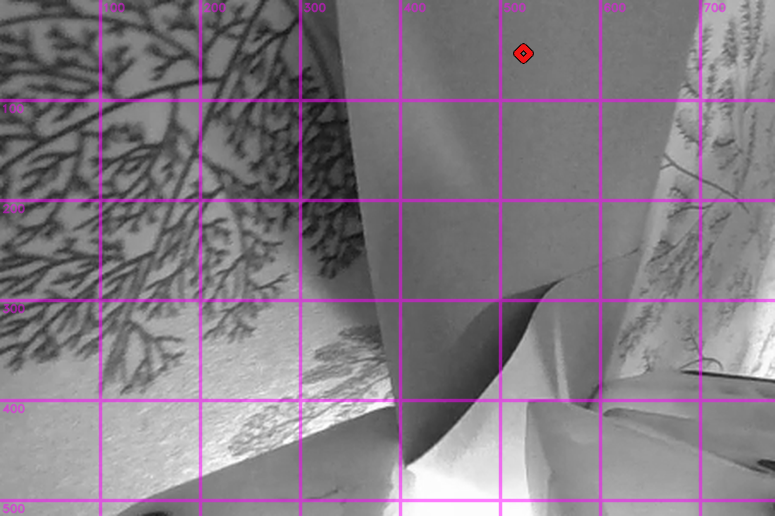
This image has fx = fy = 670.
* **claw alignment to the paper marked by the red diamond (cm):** 0.8 right; 4.6 up
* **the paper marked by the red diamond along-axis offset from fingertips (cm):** 3.2
